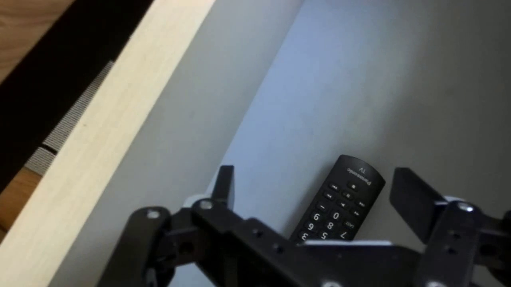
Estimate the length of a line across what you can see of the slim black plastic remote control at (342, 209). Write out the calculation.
Physical span ≈ 4.8 cm
Endpoints: (316, 193), (362, 222)
Apparent span = √((362 - 316)² + (222 - 193)²) = 54 px
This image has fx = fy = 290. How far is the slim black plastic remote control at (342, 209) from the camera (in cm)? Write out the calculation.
Depth = focal length · physical span / apparent span = 290 · 4.8 / 54 = 25.8 cm
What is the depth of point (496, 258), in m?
0.11
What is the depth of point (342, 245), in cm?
9.5
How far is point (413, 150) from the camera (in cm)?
30.5
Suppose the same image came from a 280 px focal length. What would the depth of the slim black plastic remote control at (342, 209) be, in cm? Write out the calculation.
Depth = focal length · physical span / apparent span = 280 · 4.8 / 54 = 24.9 cm
